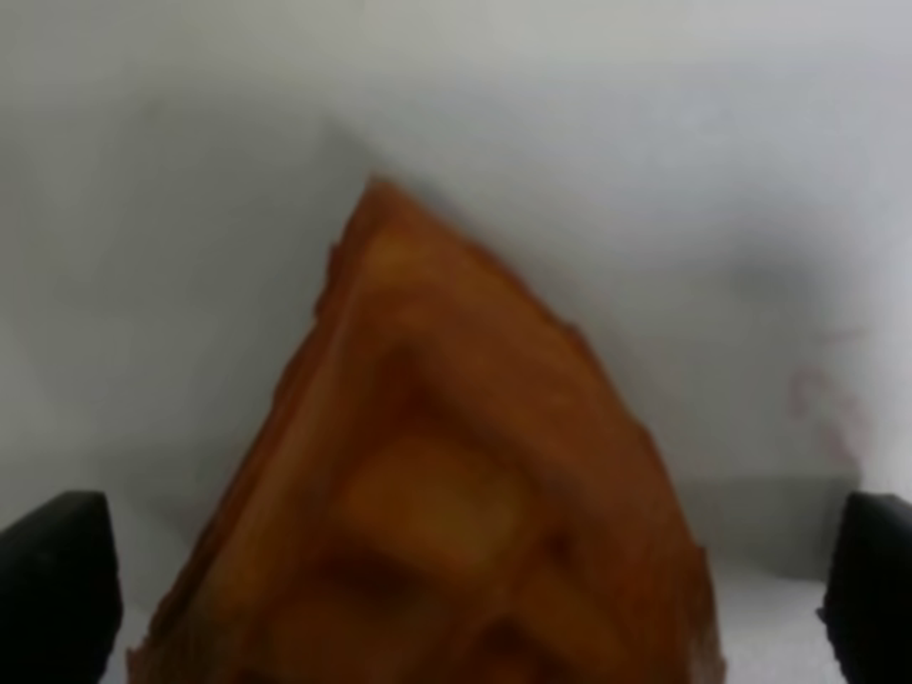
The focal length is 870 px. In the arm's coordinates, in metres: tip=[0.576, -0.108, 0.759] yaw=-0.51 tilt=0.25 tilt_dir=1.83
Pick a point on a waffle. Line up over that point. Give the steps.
Waffle: pixel (458, 499)
Where the gripper would land: (476, 559)
Offset right in the image ≈ 0.002 m
Offset up in the image ≈ 0.019 m
Image right, in the arm's axes = (cos(yaw), sin(yaw)) = (cos(-0.51), sin(-0.51)) = (0.873, -0.488)
Image up, in the arm's axes = (-sin(yaw), cos(yaw)) = (0.488, 0.873)
Move = offset right × image right + offset up × image up = 0.002 × (0.873, -0.488) + 0.019 × (0.488, 0.873) = (0.011, 0.016) m
New position = tip + move = (0.576, -0.108) + (0.011, 0.016) = (0.587, -0.092) m
Length of the move = √(0.011² + 0.016²) = 0.019 m
Lined up before moving (within 0.02 m)? 0.019 < 0.02, so yes
